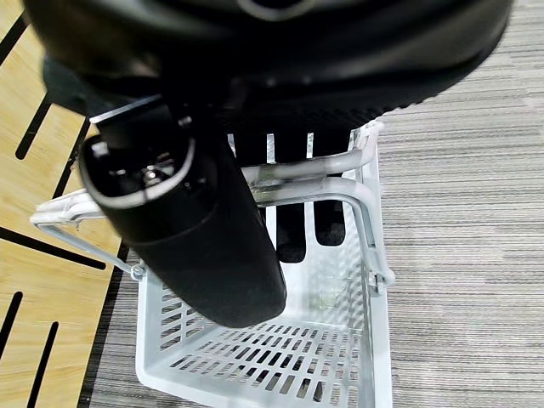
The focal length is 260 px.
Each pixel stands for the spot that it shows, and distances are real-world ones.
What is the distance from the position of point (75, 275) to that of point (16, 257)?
118mm

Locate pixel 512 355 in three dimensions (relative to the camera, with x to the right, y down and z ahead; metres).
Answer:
(0.462, 0.277, 0.483)

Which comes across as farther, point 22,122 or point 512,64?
point 512,64

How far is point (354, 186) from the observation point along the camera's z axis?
0.337 ft

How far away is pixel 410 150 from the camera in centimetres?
71.6

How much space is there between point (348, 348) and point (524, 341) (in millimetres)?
436

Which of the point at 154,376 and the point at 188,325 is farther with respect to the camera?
the point at 188,325

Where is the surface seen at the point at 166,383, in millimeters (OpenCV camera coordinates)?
(-114, 186, 276)

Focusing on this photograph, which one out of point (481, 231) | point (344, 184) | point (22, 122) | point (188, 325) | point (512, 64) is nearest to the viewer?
point (344, 184)

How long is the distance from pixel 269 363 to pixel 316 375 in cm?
5.8

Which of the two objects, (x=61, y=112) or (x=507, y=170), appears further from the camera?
(x=507, y=170)

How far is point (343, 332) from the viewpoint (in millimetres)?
358

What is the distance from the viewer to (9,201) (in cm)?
40.6

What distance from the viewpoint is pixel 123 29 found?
0.042 meters

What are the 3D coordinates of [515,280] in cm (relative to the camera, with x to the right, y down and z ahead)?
(51.2, 14.4, 53.5)

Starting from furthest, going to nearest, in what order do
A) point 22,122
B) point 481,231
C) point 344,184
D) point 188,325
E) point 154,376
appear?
point 481,231 → point 22,122 → point 188,325 → point 154,376 → point 344,184

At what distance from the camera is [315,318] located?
405mm

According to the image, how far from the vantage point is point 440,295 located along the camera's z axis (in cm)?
55.1

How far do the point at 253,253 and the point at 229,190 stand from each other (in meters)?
0.024

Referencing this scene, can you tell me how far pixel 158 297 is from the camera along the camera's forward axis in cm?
30.9

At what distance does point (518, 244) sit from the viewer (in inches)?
22.17

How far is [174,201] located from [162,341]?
314 millimetres

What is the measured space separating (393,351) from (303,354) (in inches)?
12.62
